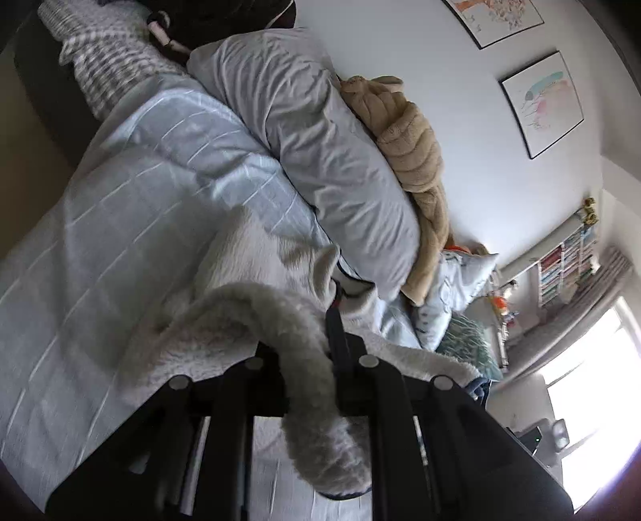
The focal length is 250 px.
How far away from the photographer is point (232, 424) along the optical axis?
52 mm

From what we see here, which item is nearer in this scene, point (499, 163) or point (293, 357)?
point (293, 357)

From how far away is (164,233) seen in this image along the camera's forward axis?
27.8 centimetres

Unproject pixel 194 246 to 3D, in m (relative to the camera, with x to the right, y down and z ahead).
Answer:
(-0.161, -0.015, 0.310)

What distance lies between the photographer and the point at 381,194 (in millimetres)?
583

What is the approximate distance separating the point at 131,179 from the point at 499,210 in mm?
1591

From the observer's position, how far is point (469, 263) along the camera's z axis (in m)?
0.952

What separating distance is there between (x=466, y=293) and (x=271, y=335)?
46.05 inches

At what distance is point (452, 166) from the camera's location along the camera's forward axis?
1.016 meters

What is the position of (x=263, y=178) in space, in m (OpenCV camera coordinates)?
(-0.098, -0.157, 0.472)

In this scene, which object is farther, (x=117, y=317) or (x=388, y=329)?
(x=388, y=329)

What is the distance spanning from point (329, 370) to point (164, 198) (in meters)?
0.327

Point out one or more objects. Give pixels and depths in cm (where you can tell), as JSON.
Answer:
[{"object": "grey pillow", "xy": [321, 152], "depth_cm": 51.9}, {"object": "white fleece jacket", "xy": [224, 337]}, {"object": "pale blue checked bedcover", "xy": [100, 249], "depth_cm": 19.7}, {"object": "tan blanket", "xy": [413, 148], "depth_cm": 56.6}]

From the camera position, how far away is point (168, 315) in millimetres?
222

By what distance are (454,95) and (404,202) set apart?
2.430 ft

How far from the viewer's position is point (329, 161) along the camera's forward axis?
52.8cm

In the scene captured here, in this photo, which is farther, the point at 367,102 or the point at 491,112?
the point at 491,112

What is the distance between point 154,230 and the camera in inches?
10.46
